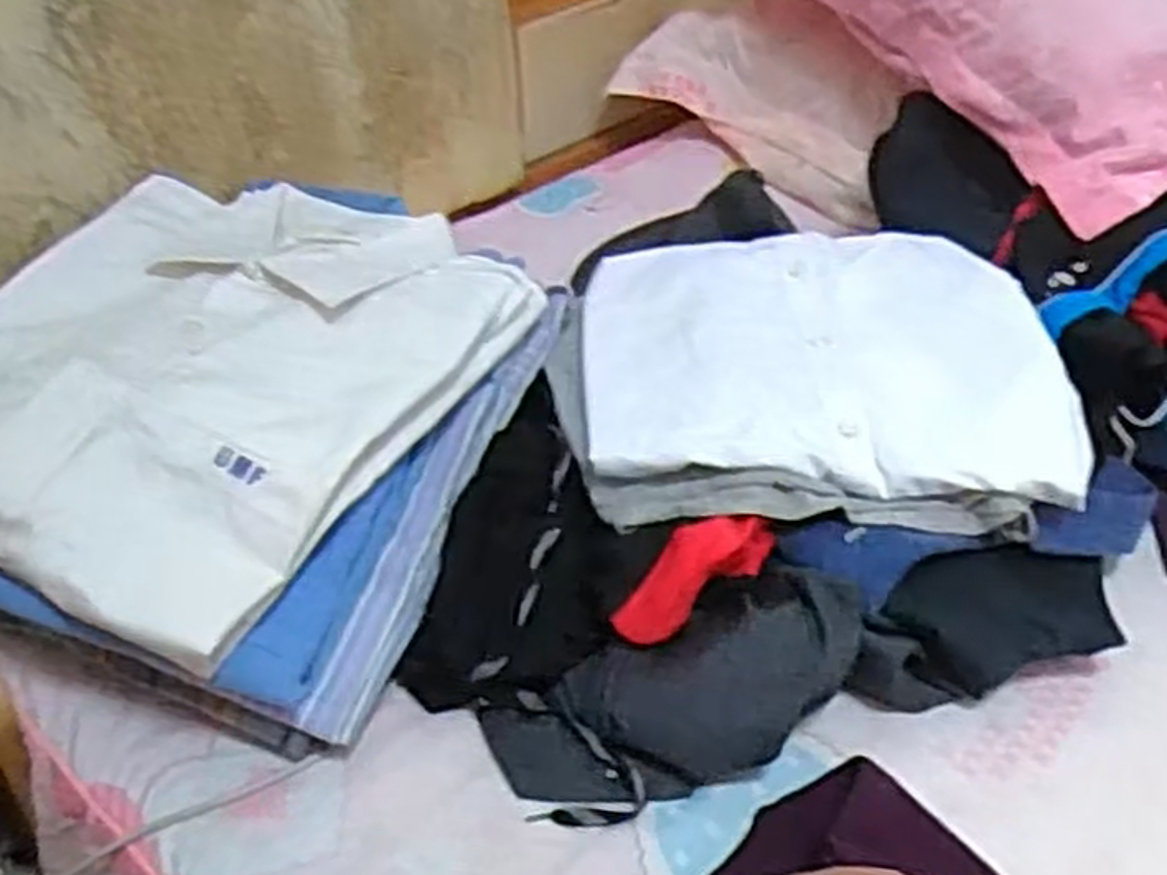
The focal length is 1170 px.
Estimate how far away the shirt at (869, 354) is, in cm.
69.6
